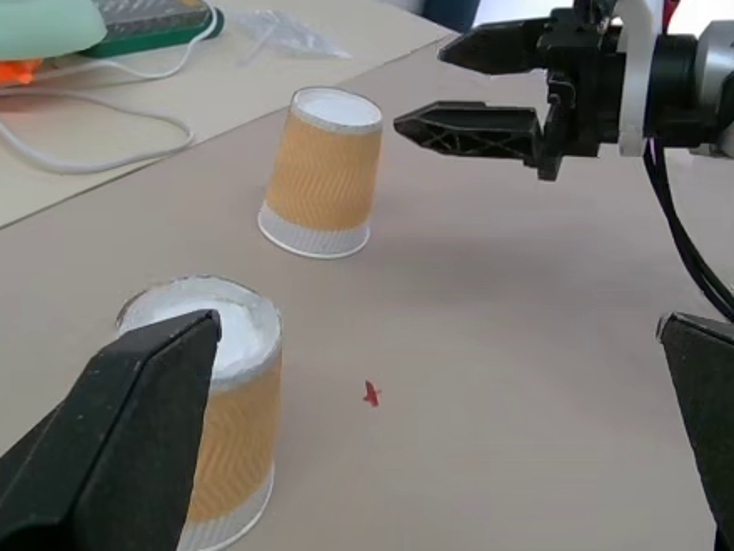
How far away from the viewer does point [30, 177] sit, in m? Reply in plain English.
0.395 m.
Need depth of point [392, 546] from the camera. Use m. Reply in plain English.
Roughly 0.254 m from the viewpoint.
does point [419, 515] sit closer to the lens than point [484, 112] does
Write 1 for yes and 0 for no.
1
